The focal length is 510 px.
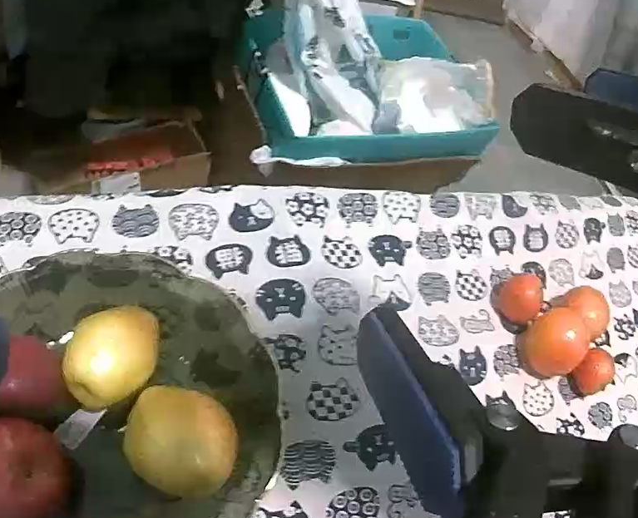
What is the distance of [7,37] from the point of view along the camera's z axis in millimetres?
458

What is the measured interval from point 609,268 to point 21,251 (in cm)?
65.9

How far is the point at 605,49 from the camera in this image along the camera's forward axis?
1.43 m

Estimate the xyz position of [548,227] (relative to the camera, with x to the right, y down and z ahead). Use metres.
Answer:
(0.274, -0.026, 0.561)

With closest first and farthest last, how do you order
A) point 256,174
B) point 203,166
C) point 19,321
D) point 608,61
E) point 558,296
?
point 19,321 < point 558,296 < point 256,174 < point 203,166 < point 608,61

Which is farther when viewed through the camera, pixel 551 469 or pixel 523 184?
pixel 523 184

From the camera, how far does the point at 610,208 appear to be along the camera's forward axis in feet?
2.01

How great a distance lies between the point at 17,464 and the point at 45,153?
673 millimetres

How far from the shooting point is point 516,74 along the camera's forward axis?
164.1 centimetres

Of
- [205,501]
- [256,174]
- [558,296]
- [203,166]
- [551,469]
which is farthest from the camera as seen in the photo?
[203,166]

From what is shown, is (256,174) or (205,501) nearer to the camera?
(205,501)

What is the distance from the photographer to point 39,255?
0.36m

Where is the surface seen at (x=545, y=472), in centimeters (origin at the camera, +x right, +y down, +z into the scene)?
(4.0, 3.6, 7.5)

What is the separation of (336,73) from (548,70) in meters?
1.49

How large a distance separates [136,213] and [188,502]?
0.24 m

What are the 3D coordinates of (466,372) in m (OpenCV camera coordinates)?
(0.134, 0.103, 0.437)

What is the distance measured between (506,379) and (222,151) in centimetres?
52.7

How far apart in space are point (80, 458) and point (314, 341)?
7.62 inches

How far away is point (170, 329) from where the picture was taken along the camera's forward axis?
38.1cm

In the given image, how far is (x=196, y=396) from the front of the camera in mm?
313

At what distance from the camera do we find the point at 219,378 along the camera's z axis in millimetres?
366

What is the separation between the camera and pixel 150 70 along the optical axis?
2.176 feet

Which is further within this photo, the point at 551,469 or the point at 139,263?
the point at 139,263
